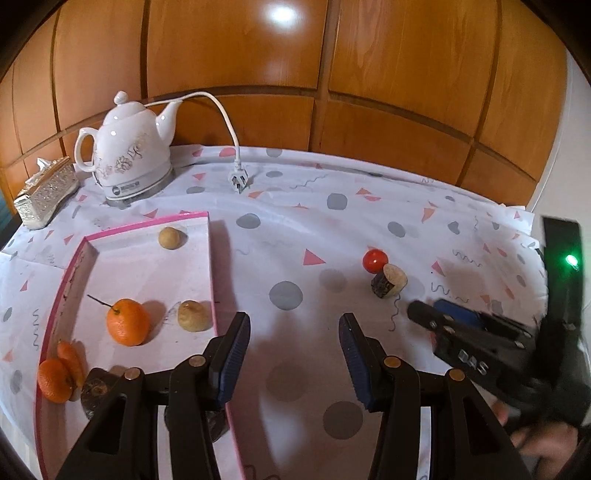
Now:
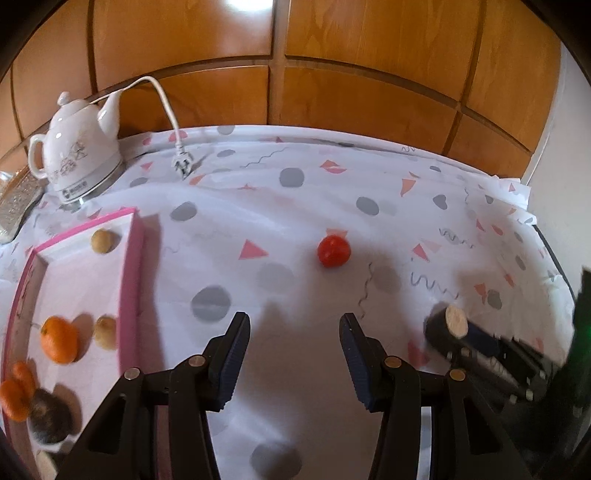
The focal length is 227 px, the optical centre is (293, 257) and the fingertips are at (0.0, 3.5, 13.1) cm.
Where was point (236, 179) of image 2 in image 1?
[289, 198]
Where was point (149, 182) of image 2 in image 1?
[207, 192]
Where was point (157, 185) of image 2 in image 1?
[217, 195]
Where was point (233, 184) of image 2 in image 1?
[288, 202]
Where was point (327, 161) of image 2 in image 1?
[361, 189]
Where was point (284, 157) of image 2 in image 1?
[326, 183]
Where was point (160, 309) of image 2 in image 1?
[239, 301]
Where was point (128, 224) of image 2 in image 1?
[203, 225]
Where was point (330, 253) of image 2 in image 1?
[374, 263]
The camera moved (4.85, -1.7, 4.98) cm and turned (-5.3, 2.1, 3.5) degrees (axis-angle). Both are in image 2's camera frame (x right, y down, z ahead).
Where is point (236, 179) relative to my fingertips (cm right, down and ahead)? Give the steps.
Match in image 1: (289, 198)
Lens distortion: too large to triangulate
Estimated depth ≈ 26.1 cm
Right of the camera ≈ -7.0 cm
Down from the camera ≈ -9.6 cm
From the fingertips = (right, down, depth) - fingertips = (-7.0, -9.6, 26.1) - (0.0, 3.5, 13.1) = (-7.0, -13.1, 13.0) cm
Between the fingers? no
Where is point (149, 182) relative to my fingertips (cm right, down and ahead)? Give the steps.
Match in image 1: (207, 192)
Lens distortion: too large to triangulate
Estimated depth ≈ 24.0 cm
Right of the camera ≈ -18.6 cm
Down from the camera ≈ -9.6 cm
From the fingertips = (right, down, depth) - fingertips = (-18.6, -9.6, 24.0) - (0.0, 3.5, 13.1) = (-18.6, -13.1, 10.9) cm
Between the fingers? no
